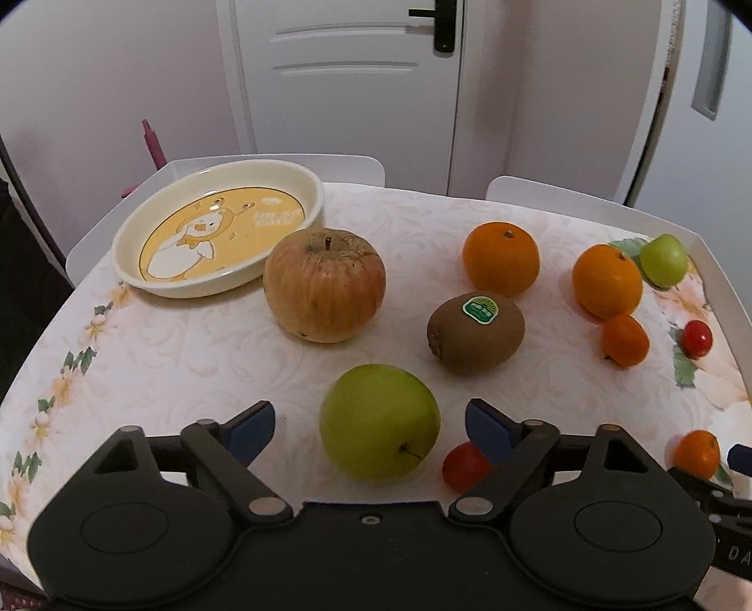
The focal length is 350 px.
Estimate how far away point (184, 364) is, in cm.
20.8
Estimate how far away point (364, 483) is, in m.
0.16
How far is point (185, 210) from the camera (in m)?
0.32
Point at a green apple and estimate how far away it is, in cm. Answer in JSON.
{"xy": [379, 421], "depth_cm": 13.8}
